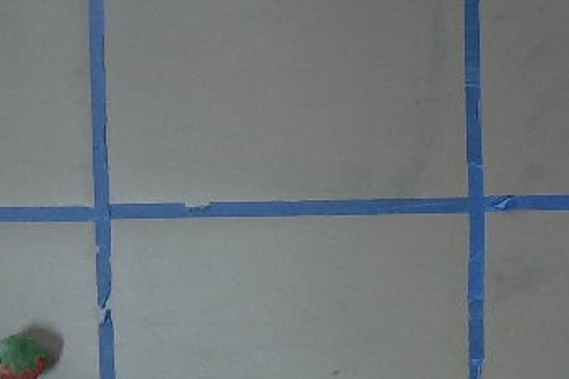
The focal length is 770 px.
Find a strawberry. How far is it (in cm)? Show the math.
Position in the image: (20, 359)
Opposite edges: (0, 343), (35, 378)
Size in pixels = √((35 - 0)² + (378 - 343)²) = 49 px
True size ≈ 3.1 cm
Depth = focal length × true size / size in pixels = 770 × 3.1 / 49 = 48.7 cm
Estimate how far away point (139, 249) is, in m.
0.504
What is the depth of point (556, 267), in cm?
50.1
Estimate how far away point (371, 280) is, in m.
0.503
